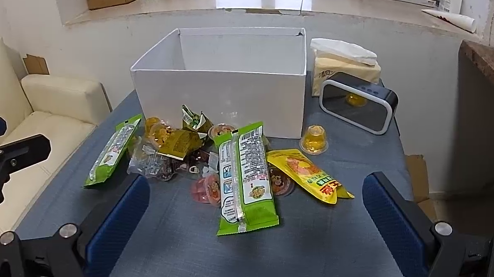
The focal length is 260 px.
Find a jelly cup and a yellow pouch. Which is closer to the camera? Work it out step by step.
Jelly cup: at (314, 139), depth ≈ 38.1 cm
Yellow pouch: at (311, 175), depth ≈ 30.7 cm
Compare the depths: 30.7 < 38.1
Closer: yellow pouch
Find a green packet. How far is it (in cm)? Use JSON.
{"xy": [244, 180], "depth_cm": 30.1}
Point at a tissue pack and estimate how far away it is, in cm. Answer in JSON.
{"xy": [343, 62], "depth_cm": 46.3}
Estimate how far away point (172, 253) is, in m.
0.26
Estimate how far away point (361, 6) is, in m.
0.65
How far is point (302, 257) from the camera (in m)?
0.25
